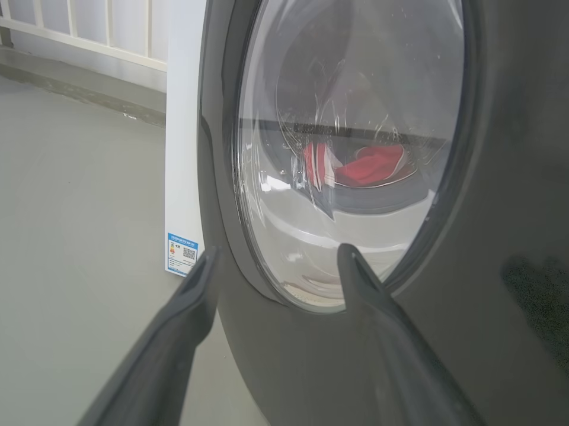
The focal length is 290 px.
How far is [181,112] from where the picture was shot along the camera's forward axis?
1.386ft

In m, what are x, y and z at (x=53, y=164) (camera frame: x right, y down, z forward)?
(-0.649, -0.137, 0.778)

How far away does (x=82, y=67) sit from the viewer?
102.0cm

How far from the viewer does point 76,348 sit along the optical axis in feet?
1.574

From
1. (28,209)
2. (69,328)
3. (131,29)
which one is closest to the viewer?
(69,328)

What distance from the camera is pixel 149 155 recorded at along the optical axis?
910 mm

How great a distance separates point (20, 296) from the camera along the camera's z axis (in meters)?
0.521

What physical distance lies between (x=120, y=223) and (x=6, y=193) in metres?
0.278

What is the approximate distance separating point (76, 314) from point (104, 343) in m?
0.088

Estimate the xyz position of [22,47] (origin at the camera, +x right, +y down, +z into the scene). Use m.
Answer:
(-0.961, -0.611, 0.977)

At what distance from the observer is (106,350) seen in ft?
1.607

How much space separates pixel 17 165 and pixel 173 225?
556 mm

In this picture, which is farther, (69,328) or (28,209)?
(28,209)

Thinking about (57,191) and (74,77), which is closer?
(57,191)

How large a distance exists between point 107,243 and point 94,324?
0.697 ft

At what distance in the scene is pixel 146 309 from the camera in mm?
572

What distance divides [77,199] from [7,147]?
0.954 feet

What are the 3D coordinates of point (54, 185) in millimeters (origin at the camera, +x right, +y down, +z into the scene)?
(-610, -73, 739)

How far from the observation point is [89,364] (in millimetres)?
465

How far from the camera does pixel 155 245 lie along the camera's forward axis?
69.2 cm

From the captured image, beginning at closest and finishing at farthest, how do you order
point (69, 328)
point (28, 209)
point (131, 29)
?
1. point (69, 328)
2. point (28, 209)
3. point (131, 29)

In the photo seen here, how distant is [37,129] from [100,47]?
0.345 metres

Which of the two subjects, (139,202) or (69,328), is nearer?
(69,328)
